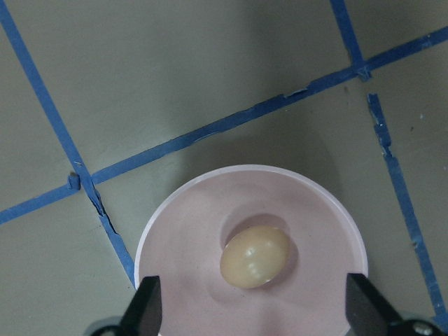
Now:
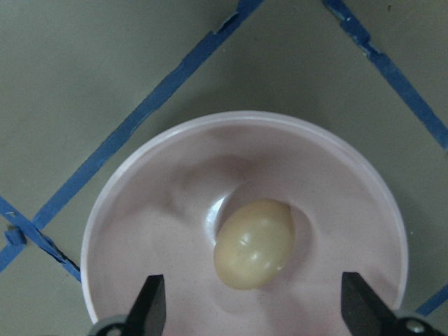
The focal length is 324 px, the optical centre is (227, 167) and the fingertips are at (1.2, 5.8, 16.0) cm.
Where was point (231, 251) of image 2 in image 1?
[237, 255]
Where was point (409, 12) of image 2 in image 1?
[424, 136]
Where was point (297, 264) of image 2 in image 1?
[277, 282]
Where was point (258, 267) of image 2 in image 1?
[252, 274]
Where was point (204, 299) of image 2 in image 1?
[199, 283]
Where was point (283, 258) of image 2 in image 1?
[272, 275]
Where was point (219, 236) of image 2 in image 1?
[232, 241]
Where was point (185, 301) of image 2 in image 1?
[186, 279]
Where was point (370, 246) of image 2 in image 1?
[339, 289]
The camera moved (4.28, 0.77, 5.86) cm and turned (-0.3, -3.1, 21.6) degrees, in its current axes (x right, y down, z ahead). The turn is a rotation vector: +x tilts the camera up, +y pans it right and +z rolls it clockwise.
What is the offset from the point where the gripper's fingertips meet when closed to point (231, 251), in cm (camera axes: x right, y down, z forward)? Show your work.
In image 1: (237, 255)
Lens distortion: small
Without the rotation = (237, 255) rotated by (0.3, 3.1, -21.6) degrees = (286, 241)
Disparity in x = 286 - 231 = 55 px
Pixels from centre = 286 - 227 = 59 px
Depth = (focal length * move right - pixels from centre * move ahead) / disparity = (324 * 4.28 - 59 * 5.86) / 55 = (1386.72 - 345.74) / 55 = 1040.98 / 55 = 18.9 cm
Right of the camera = (x - centre x) * depth / focal length = (231 - 227) * 18.9 / 324 = 0.2 cm
Down from the camera = (y - centre y) * depth / focal length = (251 - 167) * 18.9 / 324 = 4.9 cm
Offset = (right, down, depth) - fingertips = (0.2, 4.9, 18.9) - (1.2, 5.8, 16.0) = (-1.0, -0.9, 2.9) cm
Between the fingers? no
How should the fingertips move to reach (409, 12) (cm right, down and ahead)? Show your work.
In image 1: (424, 136)
Lens distortion: small
Without the rotation = (424, 136) rotated by (0.3, 3.1, -21.6) degrees = (422, 57)
Disparity in y = 57 - 12 = 45 px
Pixels from centre = 57 - 167 = -110 px
Depth = (focal length * move down - pixels from centre * move ahead) / disparity = (324 * 0.77 - (-110) * 5.86) / 45 = (249.48 - (-644.6)) / 45 = 894.08 / 45 = 19.9 cm
Right of the camera = (x - centre x) * depth / focal length = (409 - 227) * 19.9 / 324 = 11.2 cm
Down from the camera = (y - centre y) * depth / focal length = (12 - 167) * 19.9 / 324 = -9.5 cm
Offset = (right, down, depth) - fingertips = (11.2, -9.5, 19.9) - (1.2, 5.8, 16.0) = (10.0, -15.3, 3.9) cm
Between the fingers? no
